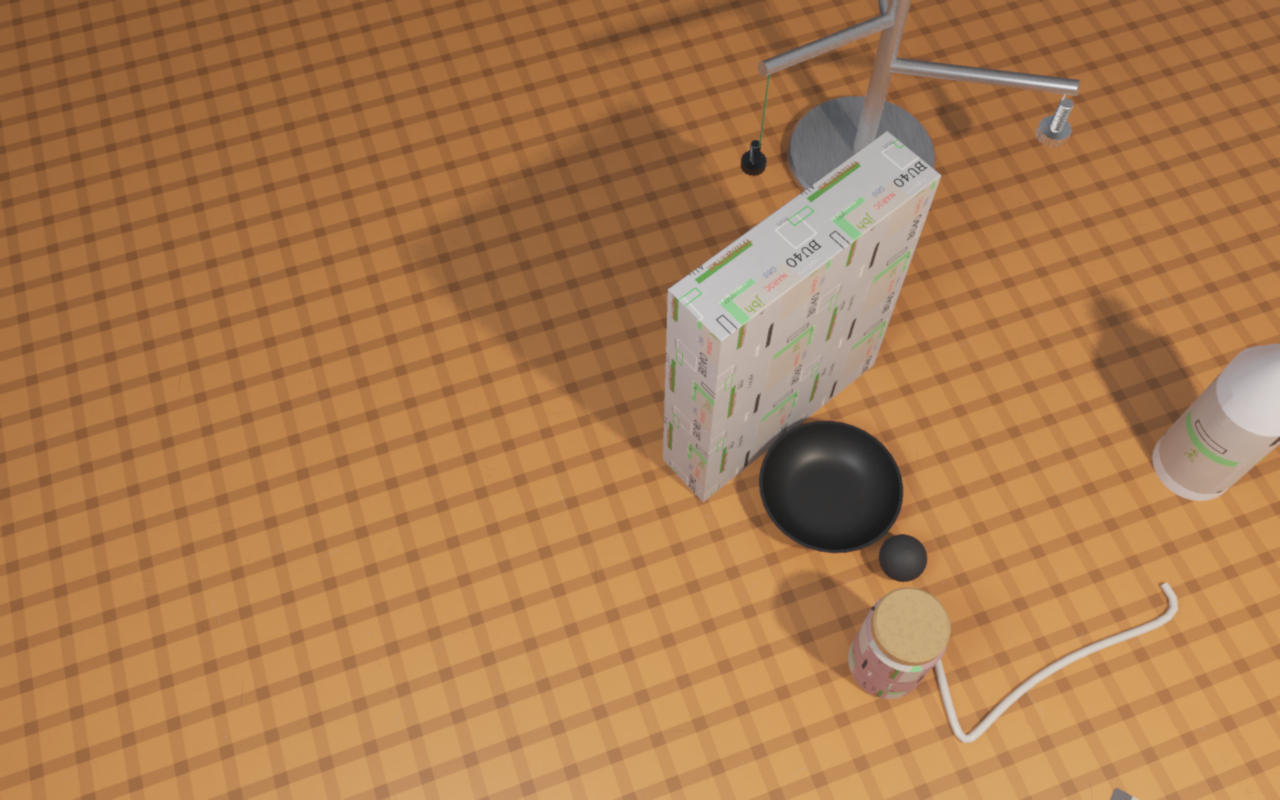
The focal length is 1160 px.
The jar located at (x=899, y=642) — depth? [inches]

approximately 33.0 in

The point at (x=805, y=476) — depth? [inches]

approximately 40.0 in

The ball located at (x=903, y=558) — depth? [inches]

approximately 37.2 in

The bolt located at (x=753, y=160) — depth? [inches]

approximately 41.8 in

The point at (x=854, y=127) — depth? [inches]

approximately 46.7 in

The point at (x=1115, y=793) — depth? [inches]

approximately 35.2 in

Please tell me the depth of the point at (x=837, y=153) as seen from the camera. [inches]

approximately 46.0 in

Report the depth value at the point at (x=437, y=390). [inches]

approximately 41.8 in

